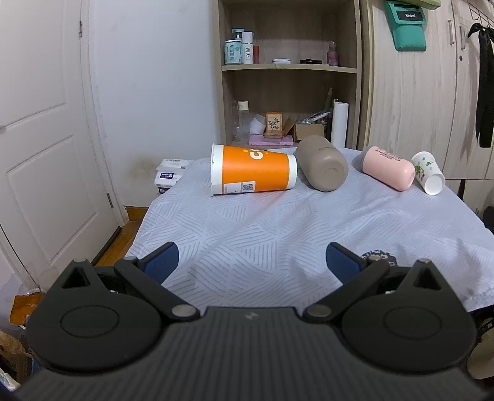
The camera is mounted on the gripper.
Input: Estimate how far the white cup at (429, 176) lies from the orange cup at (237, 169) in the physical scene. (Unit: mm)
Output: 365
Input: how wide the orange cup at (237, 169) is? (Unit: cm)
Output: 6.6
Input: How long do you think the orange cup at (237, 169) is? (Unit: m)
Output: 0.135
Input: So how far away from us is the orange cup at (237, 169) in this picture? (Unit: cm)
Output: 34.5
